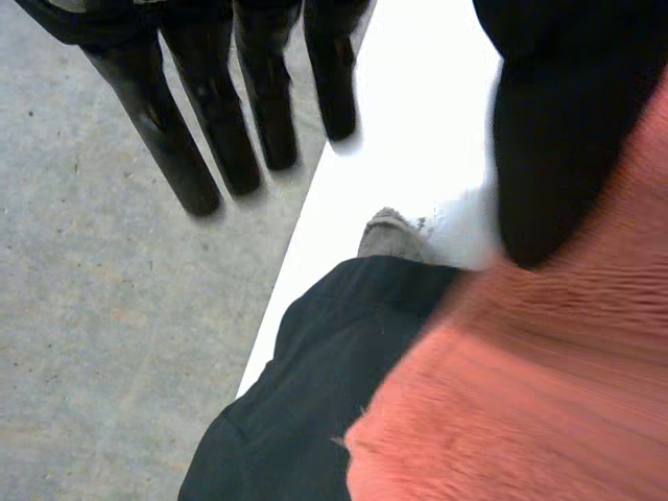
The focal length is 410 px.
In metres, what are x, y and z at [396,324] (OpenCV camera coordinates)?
(0.028, 0.032, 0.186)

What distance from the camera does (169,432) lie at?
1.641ft

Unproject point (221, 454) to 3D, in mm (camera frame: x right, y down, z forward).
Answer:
(-59, 105, 213)

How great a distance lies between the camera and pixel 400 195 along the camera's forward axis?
11.52 inches

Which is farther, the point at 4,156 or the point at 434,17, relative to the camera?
the point at 4,156

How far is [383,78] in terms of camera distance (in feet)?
1.378

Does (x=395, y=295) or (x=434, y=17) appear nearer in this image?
(x=395, y=295)

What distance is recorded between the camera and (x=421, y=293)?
0.641 feet

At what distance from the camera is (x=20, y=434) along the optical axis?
44.3 cm

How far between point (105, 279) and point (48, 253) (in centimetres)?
6.3

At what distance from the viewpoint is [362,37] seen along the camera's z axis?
57.1cm

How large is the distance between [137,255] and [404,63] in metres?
0.361

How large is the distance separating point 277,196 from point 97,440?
0.361m

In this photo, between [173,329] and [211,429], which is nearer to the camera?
[211,429]

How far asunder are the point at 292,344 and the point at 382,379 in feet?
0.341

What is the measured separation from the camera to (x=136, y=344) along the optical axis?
483 mm

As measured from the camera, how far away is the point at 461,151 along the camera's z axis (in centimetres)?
24.1
